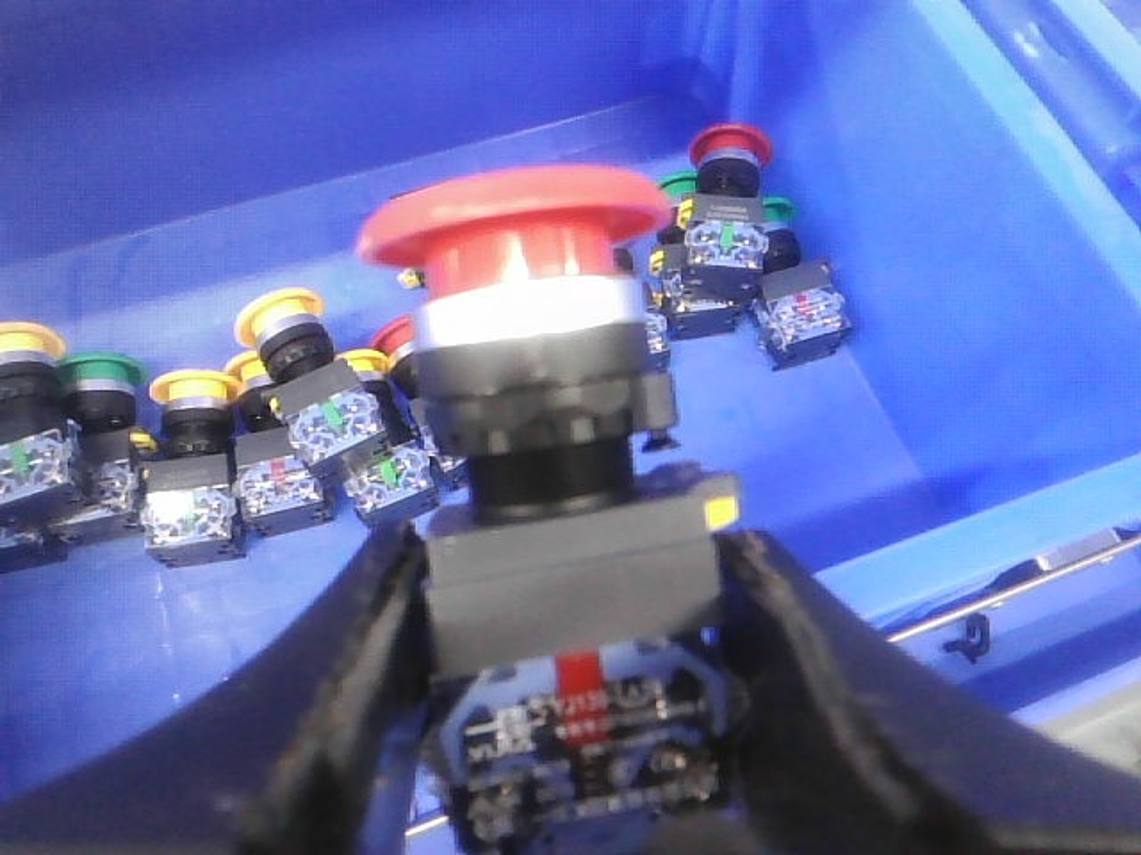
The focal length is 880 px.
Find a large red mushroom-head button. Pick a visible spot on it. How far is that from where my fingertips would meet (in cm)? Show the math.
Where the fingertips would meet: pixel (568, 640), depth ≈ 11.6 cm
Large red mushroom-head button: pixel (485, 230), depth ≈ 10.6 cm
Forward = object depth - fingertip depth = 10.6 - 11.6 = -1.0 cm
Right of the fingertips ≈ -1.0 cm
Down from the fingertips ≈ -5.2 cm
Total distance = √(forward² + right² + down²) = √((-1.0)² + (-1.0)² + (-5.2)²) = 5.4 cm
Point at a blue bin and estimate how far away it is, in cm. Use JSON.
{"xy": [200, 152], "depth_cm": 41.9}
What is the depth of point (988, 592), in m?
0.35
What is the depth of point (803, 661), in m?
0.09
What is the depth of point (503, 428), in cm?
10.3
